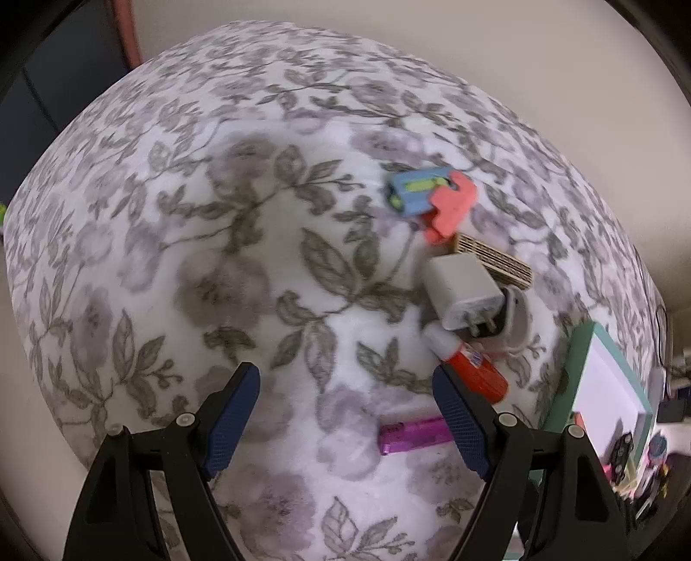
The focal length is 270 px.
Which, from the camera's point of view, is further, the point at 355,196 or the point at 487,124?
the point at 487,124

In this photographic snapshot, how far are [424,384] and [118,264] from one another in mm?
253

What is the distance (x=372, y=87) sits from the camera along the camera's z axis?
250 millimetres

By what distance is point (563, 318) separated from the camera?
19.5 centimetres

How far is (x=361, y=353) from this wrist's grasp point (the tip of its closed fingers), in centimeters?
3.7

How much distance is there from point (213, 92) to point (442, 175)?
0.289m

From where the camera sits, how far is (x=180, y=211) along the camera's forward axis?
0.579 ft

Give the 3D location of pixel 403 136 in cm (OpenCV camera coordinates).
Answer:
(5.6, -15.1, 21.3)

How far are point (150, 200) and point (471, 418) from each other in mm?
268

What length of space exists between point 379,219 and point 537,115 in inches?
15.11

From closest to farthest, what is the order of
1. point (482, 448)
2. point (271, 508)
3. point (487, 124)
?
point (482, 448) → point (271, 508) → point (487, 124)

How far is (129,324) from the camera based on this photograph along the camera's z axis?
0.148 metres

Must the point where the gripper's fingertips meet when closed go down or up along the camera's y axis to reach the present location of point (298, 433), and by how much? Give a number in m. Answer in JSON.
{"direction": "down", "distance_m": 0.050}

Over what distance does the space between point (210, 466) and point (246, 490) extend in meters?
0.108

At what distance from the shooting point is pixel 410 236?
0.636 ft

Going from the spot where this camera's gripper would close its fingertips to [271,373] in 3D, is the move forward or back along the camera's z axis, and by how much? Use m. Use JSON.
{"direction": "forward", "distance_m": 0.025}

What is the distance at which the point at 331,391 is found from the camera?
0.157m

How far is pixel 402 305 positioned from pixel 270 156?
16.5 cm

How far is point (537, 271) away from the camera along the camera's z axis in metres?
0.203

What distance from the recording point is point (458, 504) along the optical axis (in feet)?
0.464

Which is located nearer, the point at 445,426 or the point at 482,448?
the point at 482,448

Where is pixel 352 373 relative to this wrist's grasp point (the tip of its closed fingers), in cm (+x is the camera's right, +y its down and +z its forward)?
(0.5, 1.3, 3.1)

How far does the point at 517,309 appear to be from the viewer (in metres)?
0.181

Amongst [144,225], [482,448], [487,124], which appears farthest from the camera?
[487,124]

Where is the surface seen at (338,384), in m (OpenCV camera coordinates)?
(-0.004, 0.055, 0.159)

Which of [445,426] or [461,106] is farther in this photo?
[461,106]

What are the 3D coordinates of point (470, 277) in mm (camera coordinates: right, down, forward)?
(79, -12, 153)
